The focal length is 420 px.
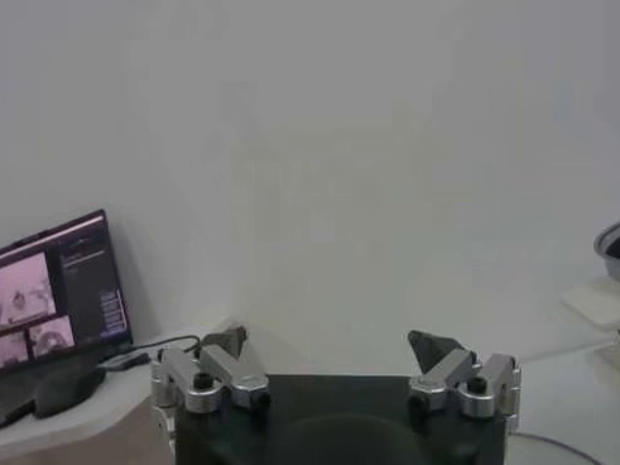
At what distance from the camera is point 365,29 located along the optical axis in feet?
2.132

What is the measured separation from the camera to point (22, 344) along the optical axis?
0.780 meters

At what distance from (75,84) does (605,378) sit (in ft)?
2.942

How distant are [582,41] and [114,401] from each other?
770 millimetres

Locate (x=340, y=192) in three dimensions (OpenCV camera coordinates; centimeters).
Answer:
(5.0, -6.5, 68.3)

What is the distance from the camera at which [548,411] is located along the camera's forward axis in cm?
52.2

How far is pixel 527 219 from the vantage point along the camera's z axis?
2.046 ft

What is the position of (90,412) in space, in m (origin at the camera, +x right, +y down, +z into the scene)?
(-0.237, 0.194, 0.444)

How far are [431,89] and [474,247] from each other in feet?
0.829

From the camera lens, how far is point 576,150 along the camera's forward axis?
0.598 m

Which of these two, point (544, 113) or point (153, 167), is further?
point (153, 167)

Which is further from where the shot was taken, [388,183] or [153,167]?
[153,167]

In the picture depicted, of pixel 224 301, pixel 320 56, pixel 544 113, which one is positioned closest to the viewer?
pixel 544 113

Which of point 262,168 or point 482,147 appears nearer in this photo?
point 482,147

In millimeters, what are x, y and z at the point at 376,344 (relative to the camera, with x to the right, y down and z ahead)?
(112, 186, 691)

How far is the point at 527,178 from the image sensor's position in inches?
24.33

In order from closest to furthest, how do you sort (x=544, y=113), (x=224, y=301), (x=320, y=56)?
(x=544, y=113), (x=320, y=56), (x=224, y=301)

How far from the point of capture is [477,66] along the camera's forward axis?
2.030 ft

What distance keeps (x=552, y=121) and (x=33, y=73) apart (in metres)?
0.911

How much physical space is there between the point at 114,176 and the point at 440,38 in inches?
23.94

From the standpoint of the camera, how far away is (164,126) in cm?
73.9

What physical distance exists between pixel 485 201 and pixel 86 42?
75.2 cm

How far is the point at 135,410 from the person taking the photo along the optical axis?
0.450 metres
